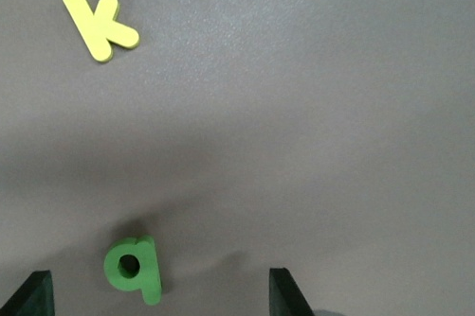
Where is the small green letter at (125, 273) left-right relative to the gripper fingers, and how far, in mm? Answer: left 18
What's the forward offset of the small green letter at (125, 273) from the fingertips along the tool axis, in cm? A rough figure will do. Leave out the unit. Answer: 1
